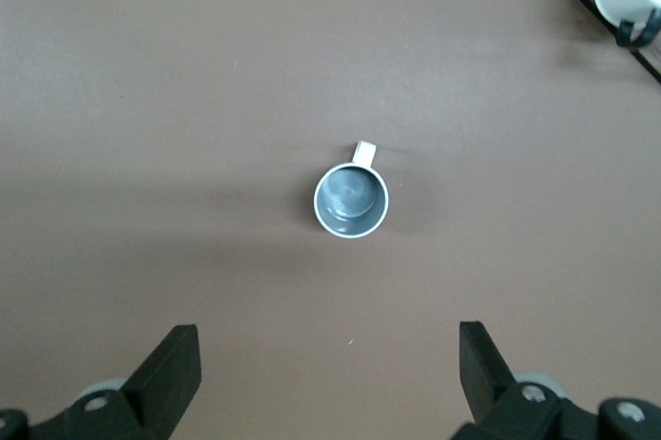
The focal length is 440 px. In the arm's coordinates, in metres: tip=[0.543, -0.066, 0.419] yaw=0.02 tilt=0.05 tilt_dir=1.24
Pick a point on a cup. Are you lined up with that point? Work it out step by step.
Cup: pixel (351, 195)
Where the gripper would land: (343, 194)
Offset right in the image ≈ 0.010 m
Offset up in the image ≈ -0.001 m
Image right, in the arm's axes = (cos(yaw), sin(yaw)) = (cos(0.02), sin(0.02)) = (1.000, 0.020)
Image up, in the arm's axes = (-sin(yaw), cos(yaw)) = (-0.020, 1.000)
Move = offset right × image right + offset up × image up = 0.010 × (1.000, 0.020) + (-0.001) × (-0.020, 1.000) = (0.010, -0.001) m
New position = tip + move = (0.543, -0.066) + (0.010, -0.001) = (0.553, -0.067) m
Length of the move = √(0.010² + (-0.001)²) = 0.010 m
Lined up (within 0.02 m)? 0.010 < 0.02, so yes
